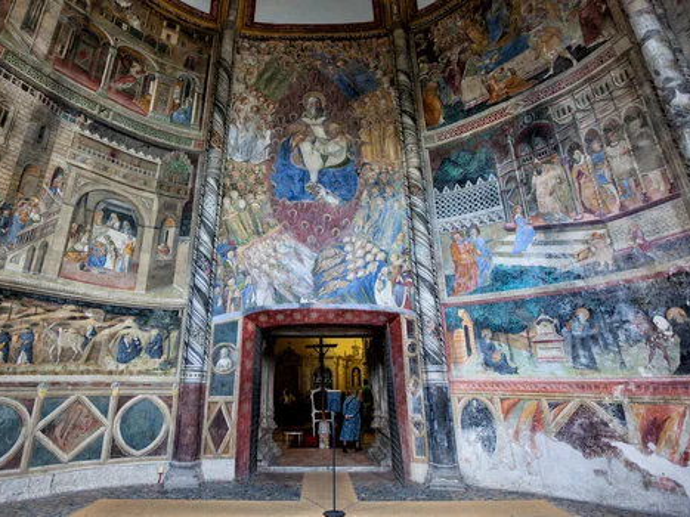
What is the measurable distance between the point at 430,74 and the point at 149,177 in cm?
671

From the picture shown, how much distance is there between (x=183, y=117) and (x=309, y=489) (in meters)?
7.98

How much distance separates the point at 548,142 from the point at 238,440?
787cm

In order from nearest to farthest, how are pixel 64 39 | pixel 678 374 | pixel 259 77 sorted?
pixel 678 374 → pixel 64 39 → pixel 259 77

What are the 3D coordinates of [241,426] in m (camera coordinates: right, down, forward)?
(-1.94, 3.12, 7.02)

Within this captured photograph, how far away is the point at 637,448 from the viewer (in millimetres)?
5644

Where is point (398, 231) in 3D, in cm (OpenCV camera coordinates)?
(109, -58, 824)

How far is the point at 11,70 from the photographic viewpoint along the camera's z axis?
19.6 feet

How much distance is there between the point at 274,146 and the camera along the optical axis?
29.2 feet

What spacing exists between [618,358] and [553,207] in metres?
2.60

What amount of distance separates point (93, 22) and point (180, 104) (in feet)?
7.06

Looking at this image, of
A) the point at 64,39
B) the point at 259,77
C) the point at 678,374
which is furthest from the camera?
the point at 259,77

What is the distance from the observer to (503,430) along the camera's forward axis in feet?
22.1

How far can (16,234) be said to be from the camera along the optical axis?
5770 mm

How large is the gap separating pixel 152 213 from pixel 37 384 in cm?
356

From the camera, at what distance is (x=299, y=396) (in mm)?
15218

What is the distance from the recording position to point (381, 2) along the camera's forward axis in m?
9.79

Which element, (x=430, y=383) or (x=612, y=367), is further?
(x=430, y=383)

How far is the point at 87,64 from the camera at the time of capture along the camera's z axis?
7.22m

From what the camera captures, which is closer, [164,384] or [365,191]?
[164,384]

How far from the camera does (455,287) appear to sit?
25.1ft

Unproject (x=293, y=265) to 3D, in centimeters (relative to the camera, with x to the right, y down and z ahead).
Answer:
(-111, 14, 799)
